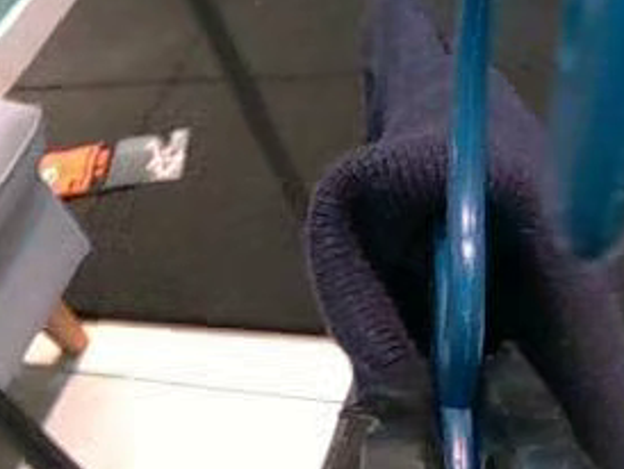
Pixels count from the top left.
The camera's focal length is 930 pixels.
How far back from the lens is the spot at (151, 149)? Roughly is fine. Use a full sentence. The spot at (151, 149) appears at a camera distance of 1234 mm.
I want the depth gap: how far behind the spot at (374, 463) is the spot at (133, 363)? Roughly is fine. Use a full sentence. The depth of the spot at (133, 363) minus the depth of the spot at (374, 463) comes out to 958 mm.
Camera distance of the spot at (477, 124)? Roughly is fine. Use a full sentence. The depth at the spot at (477, 124) is 94 mm.
Tell me the distance from the viewpoint to the spot at (618, 155). Roughly is fine. Use a full sentence. The spot at (618, 155) is at a depth of 64 mm.
How far is the spot at (151, 381) from where the picture was taken? Roughly is fine. Use a full sentence. The spot at (151, 381) lies at roughly 1012 mm from the camera.
